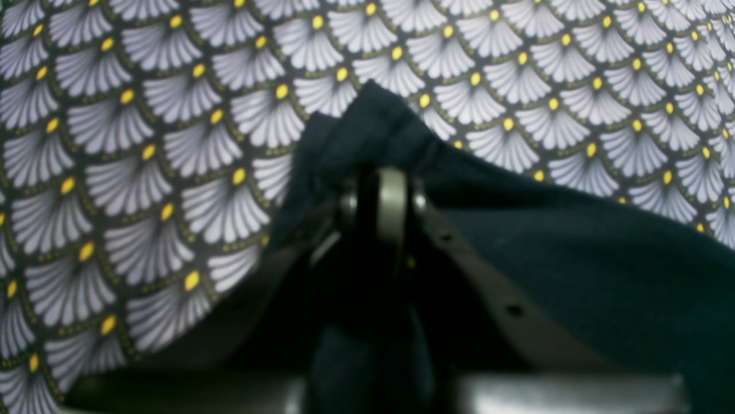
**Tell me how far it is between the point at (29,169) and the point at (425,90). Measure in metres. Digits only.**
0.213

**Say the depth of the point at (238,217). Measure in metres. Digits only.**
0.157

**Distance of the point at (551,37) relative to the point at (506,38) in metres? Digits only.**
0.028

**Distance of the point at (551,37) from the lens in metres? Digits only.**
0.185

